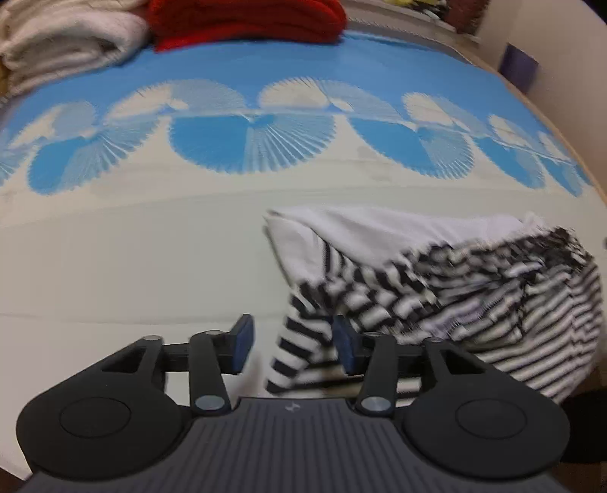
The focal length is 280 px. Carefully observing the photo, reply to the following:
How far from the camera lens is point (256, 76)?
500 millimetres

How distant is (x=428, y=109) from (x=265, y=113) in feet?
1.22

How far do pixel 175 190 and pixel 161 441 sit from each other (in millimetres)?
315

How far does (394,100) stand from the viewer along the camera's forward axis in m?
0.52

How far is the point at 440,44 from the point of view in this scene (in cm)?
102.0

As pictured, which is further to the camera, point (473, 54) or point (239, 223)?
point (473, 54)

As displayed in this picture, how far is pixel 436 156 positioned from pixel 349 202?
0.751 feet

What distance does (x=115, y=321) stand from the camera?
0.22m

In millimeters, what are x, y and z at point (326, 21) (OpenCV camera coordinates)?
(86, -666, 605)

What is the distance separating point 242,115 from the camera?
0.41m

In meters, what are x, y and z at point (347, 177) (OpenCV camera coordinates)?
(0.068, -0.102, 0.362)

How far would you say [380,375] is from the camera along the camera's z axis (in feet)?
0.24

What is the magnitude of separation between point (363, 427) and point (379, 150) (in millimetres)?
421

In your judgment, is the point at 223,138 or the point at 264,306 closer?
the point at 264,306

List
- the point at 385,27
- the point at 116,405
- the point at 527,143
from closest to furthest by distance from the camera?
the point at 116,405
the point at 527,143
the point at 385,27

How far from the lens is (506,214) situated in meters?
0.38

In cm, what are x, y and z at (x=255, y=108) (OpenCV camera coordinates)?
(-6.8, -24.4, 42.7)

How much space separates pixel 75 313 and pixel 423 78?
3.016ft

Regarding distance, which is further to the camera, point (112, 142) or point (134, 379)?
point (112, 142)

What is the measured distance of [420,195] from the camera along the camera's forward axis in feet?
1.19

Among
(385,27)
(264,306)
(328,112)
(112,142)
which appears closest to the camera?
(264,306)

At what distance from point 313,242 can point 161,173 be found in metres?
0.22

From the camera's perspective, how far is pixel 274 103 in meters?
0.44
